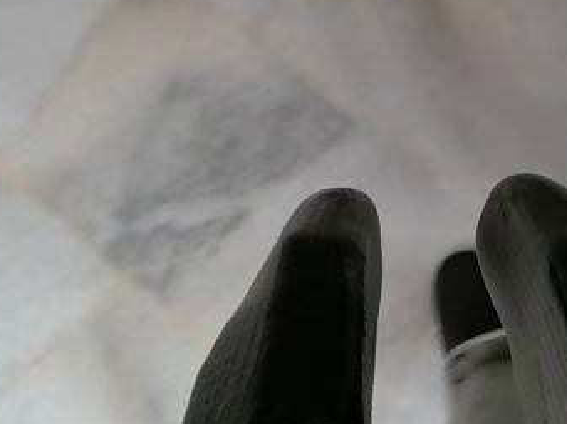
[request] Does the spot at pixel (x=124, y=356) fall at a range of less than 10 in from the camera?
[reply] No.
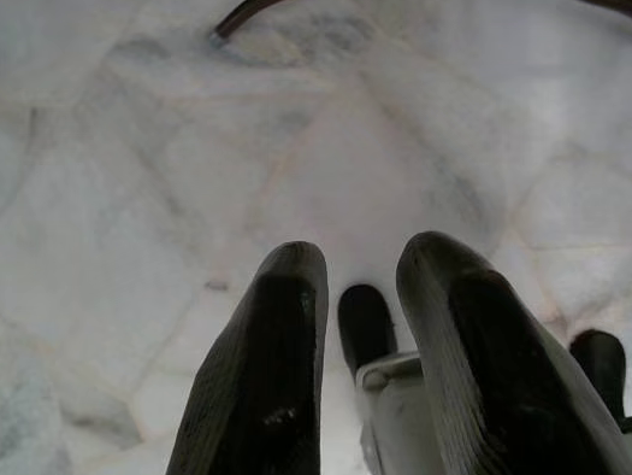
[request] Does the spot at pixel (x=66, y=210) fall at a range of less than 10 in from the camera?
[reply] No.
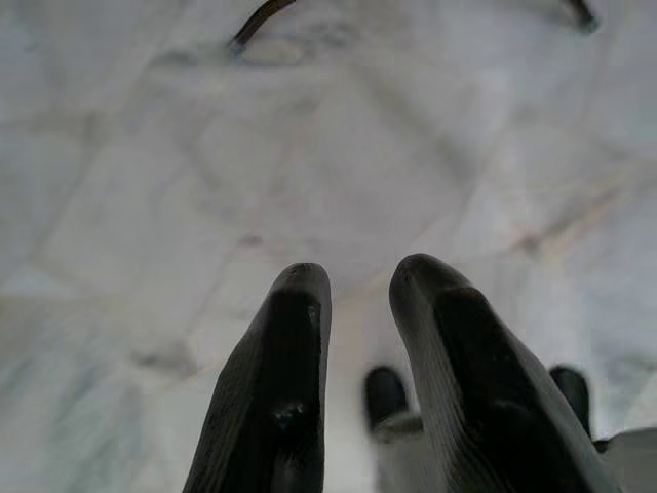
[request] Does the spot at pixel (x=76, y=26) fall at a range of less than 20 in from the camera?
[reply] No.
